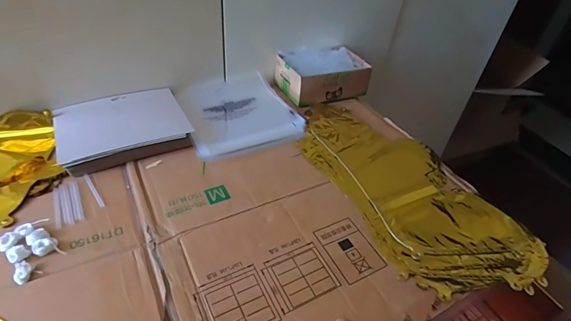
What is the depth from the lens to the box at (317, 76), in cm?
77.9
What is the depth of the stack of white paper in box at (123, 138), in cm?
61.6
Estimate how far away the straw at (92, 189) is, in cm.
51.8
